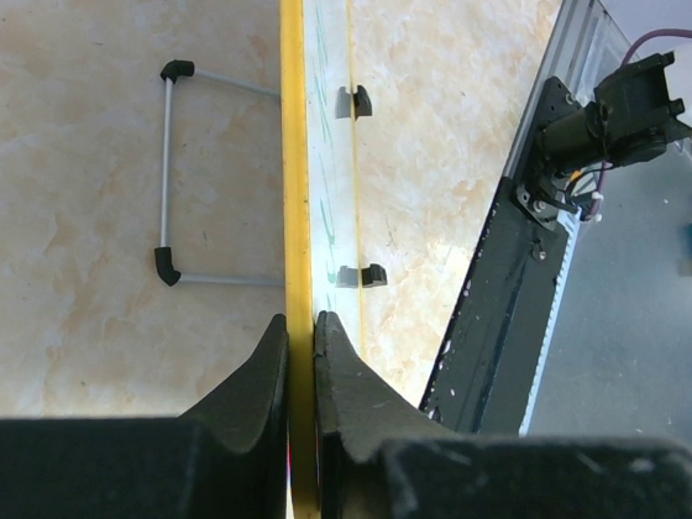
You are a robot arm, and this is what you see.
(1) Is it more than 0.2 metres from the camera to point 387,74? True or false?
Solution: true
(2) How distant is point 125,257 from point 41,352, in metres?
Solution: 0.074 metres
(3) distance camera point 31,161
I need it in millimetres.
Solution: 304 millimetres
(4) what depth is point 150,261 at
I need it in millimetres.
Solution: 338 millimetres
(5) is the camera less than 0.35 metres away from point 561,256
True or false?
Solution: false
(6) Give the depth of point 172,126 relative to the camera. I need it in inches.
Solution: 14.3 inches
